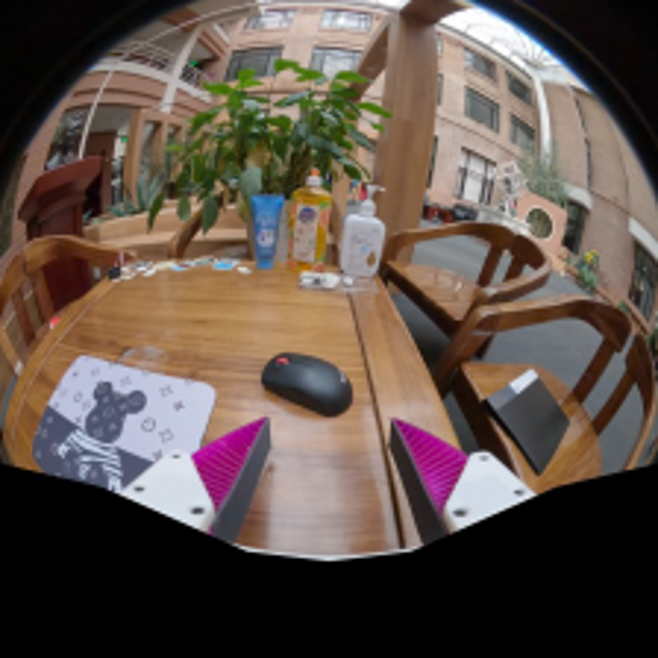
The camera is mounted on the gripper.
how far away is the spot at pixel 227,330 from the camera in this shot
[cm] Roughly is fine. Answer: Looks like 34 cm.
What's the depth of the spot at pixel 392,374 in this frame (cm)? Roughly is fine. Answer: It's about 30 cm away.
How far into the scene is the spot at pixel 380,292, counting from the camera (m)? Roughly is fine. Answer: Maybe 0.50 m.
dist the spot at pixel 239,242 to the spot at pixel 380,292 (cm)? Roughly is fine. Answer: They're about 123 cm apart.
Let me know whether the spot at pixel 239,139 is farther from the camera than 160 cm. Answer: no
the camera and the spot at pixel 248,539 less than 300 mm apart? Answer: yes
